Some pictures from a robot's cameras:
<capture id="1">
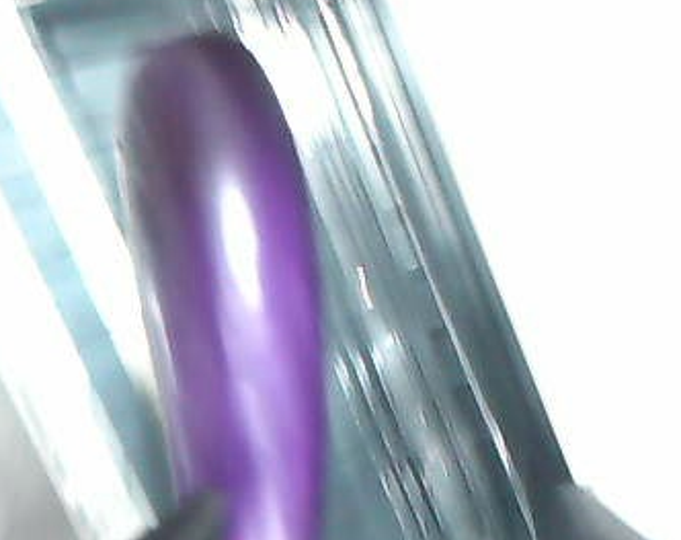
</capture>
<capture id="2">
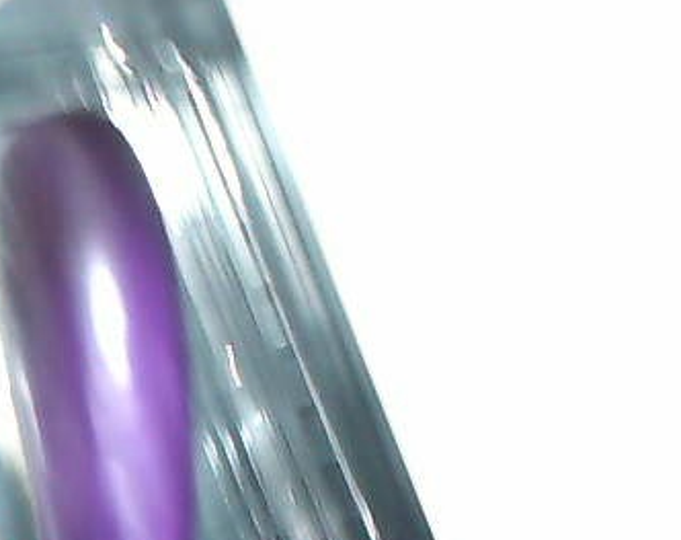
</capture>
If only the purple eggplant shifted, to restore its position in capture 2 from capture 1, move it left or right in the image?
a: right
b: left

b

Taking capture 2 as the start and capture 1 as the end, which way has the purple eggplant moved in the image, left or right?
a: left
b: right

b

